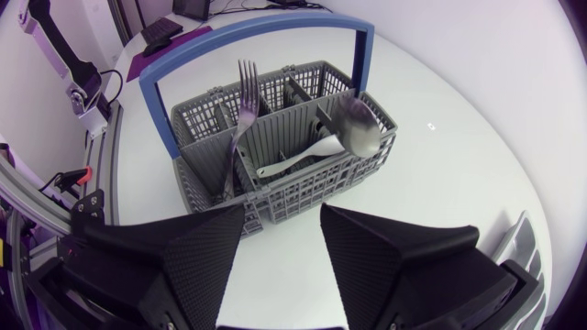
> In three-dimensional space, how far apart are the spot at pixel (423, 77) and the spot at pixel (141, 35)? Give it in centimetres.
Best guess: 131.6 centimetres.
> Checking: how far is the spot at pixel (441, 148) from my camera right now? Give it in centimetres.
Somewhere near 33.0 centimetres.
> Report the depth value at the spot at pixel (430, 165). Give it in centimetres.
Approximately 30.8 centimetres.
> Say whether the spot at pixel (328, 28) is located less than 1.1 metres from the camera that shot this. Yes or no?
yes
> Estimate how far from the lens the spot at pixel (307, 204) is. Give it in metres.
Roughly 0.251 metres from the viewpoint.
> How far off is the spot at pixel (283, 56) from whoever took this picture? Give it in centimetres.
It's about 51.3 centimetres away.
